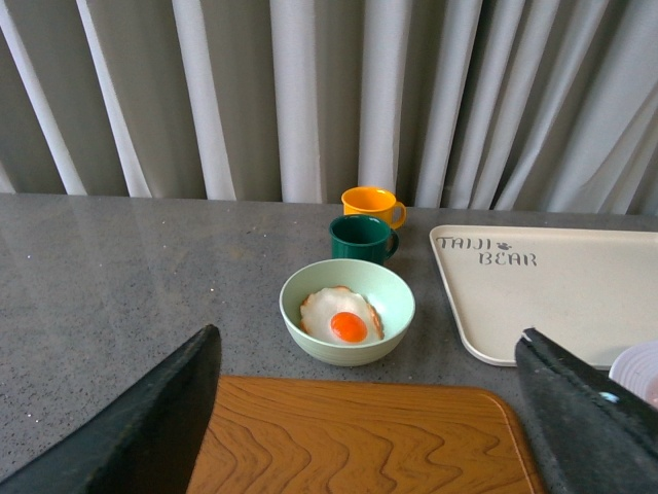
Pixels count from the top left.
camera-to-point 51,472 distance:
5.7 cm
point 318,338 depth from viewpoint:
38.3 cm
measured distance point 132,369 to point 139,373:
0.9 cm
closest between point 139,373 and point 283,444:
point 283,444
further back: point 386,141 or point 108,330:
point 386,141
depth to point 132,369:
38.2 cm
